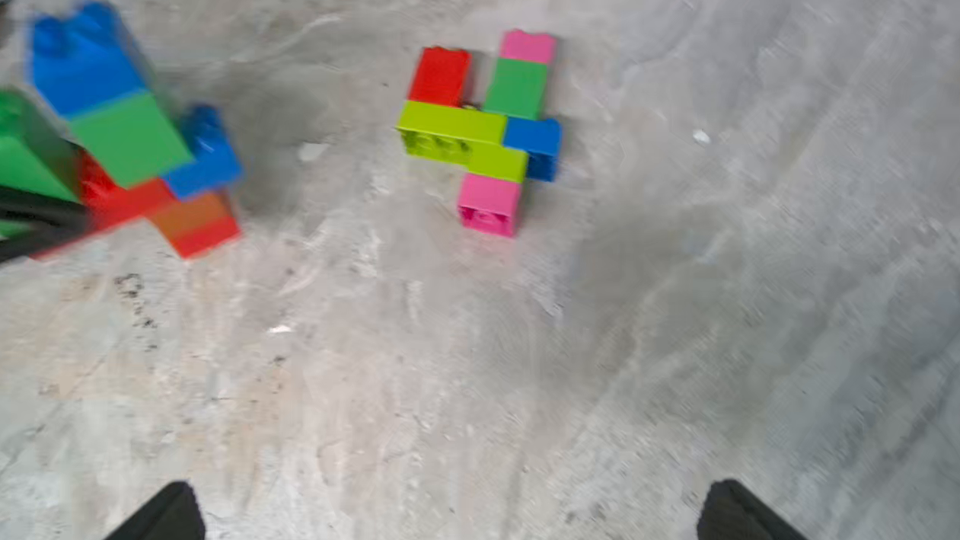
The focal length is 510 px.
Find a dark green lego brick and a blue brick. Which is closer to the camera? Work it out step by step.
Dark green lego brick: at (128, 132), depth: about 21.0 cm
Blue brick: at (534, 135), depth: about 30.3 cm
Depths: 21.0 < 30.3
Answer: dark green lego brick
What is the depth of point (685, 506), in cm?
24.9
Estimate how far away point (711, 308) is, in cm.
28.4
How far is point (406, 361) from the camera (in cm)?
29.0
